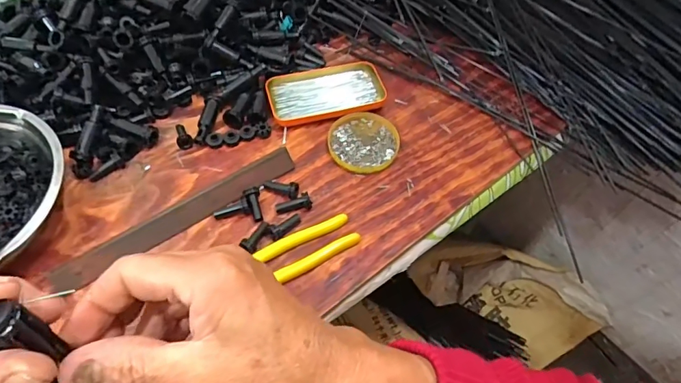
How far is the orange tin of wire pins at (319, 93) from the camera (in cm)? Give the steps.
Edge pixels: (269, 105), (382, 81)
Real size: about 14.8 cm
Size in the image = sqrt((382 - 269)^2 + (105 - 81)^2) = 116 px
Focal length: about 460 px
Depth = focal length * real size / size in the image = 460 * 14.8 / 116 = 58.7 cm
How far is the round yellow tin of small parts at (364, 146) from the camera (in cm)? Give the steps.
Edge pixels: (327, 143), (400, 143)
Real size: about 8.8 cm
Size in the image = 400 - 327 = 73 px
Depth = focal length * real size / size in the image = 460 * 8.8 / 73 = 55.5 cm
